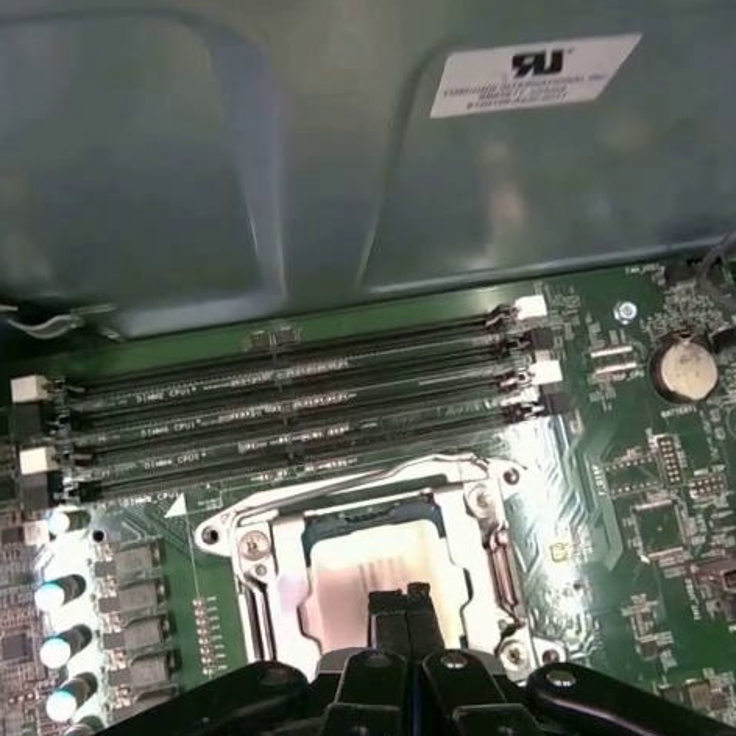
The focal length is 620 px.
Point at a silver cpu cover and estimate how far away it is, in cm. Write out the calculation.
Pixel: (309, 548)
Opposite edges: (241, 617), (513, 559)
Size in pixels = sqrt((513 - 241)^2 + (617 - 559)^2) = 278 px
Physical size: about 8.2 cm
Depth = focal length * physical size / size in pixels = 620 * 8.2 / 278 = 18.3 cm
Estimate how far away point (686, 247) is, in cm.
20.9
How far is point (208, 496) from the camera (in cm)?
18.6
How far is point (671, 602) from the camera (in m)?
0.20
